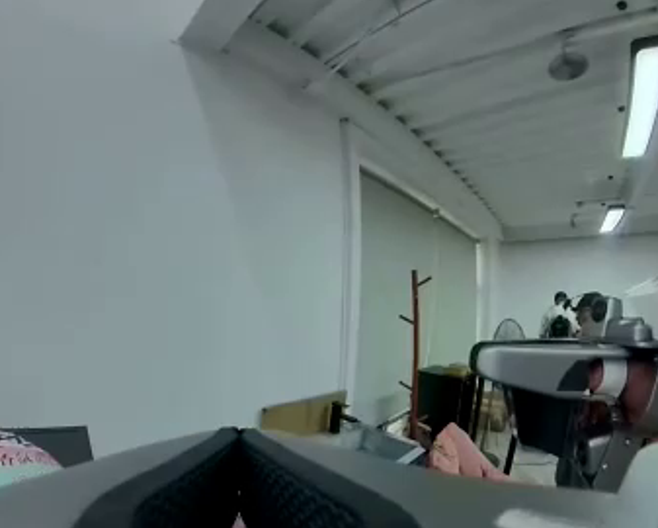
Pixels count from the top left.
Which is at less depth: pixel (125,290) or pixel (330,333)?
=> pixel (125,290)
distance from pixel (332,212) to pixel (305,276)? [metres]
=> 0.42
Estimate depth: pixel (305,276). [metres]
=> 1.43
